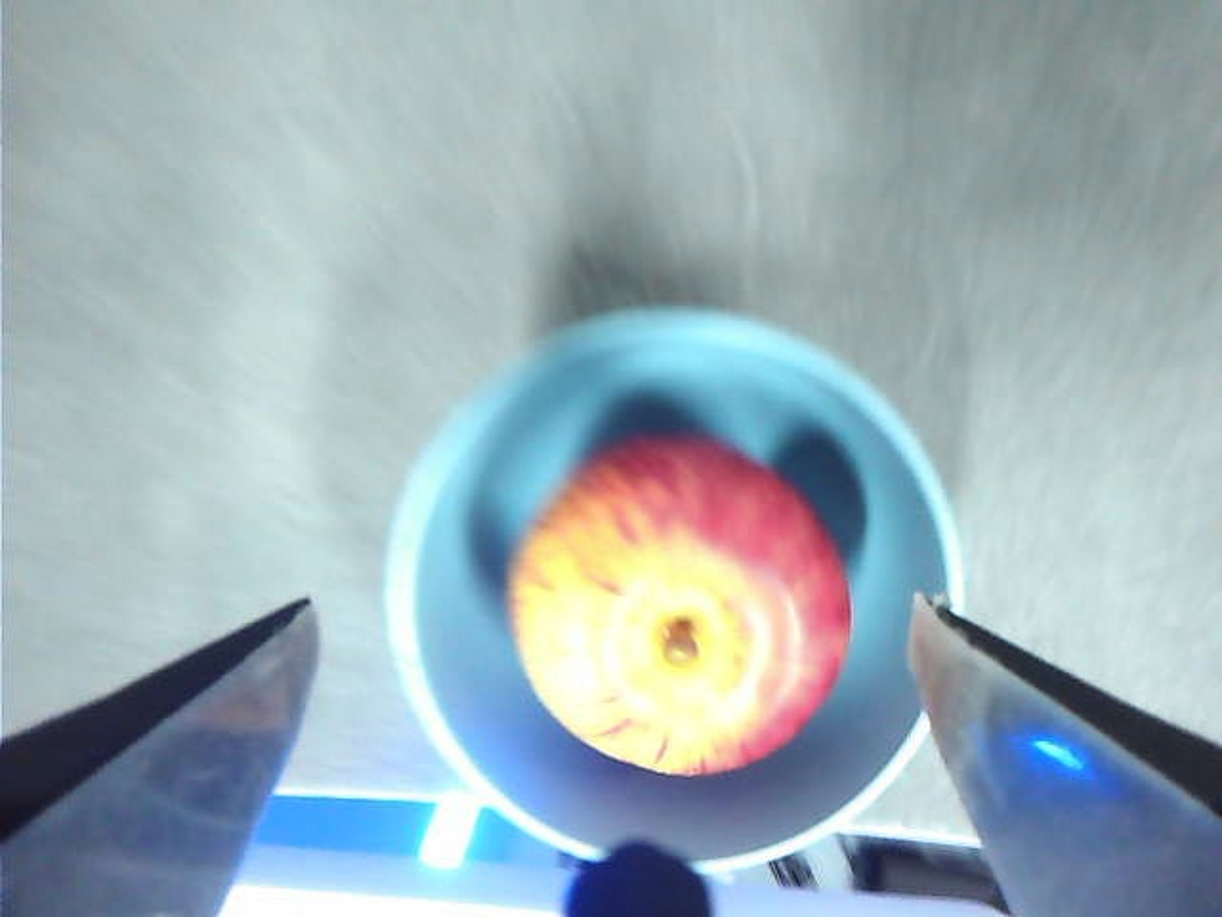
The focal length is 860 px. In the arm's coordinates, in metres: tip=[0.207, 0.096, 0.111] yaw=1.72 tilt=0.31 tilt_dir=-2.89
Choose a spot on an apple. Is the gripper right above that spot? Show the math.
Apple: at (684, 604)
Where the gripper would land: (631, 566)
Offset right in the picture: about 0.011 m
Offset up in the picture: about -0.008 m
Picture right, in the arm's axes = (cos(yaw), sin(yaw)) = (cos(1.72), sin(1.72)) = (-0.149, 0.989)
Picture up, in the arm's axes = (-sin(yaw), cos(yaw)) = (-0.989, -0.149)
Move = offset right * picture right + offset up * picture up = 0.011 * (-0.149, 0.989) + (-0.008) * (-0.989, -0.149) = (0.006, 0.012) m
New position = tip + move = (0.207, 0.096) + (0.006, 0.012) = (0.213, 0.108) m
Length of the move = sqrt(0.006^2 + 0.012^2) = 0.013 m
Lined up (within 0.02 m)? 0.013 < 0.02, so yes
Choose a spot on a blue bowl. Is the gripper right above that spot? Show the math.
Blue bowl: at (442, 631)
Where the gripper would land: (631, 566)
Offset right in the picture: about -0.044 m
Offset up in the picture: about -0.020 m
Picture right, in the arm's axes = (cos(yaw), sin(yaw)) = (cos(1.72), sin(1.72)) = (-0.149, 0.989)
Picture up, in the arm's axes = (-sin(yaw), cos(yaw)) = (-0.989, -0.149)
Move = offset right * picture right + offset up * picture up = -0.044 * (-0.149, 0.989) + (-0.020) * (-0.989, -0.149) = (0.026, -0.041) m
New position = tip + move = (0.207, 0.096) + (0.026, -0.041) = (0.233, 0.055) m
Length of the move = sqrt(0.026^2 + (-0.041)^2) = 0.049 m
Lined up (within 0.02 m)? 0.049 >= 0.02, so no
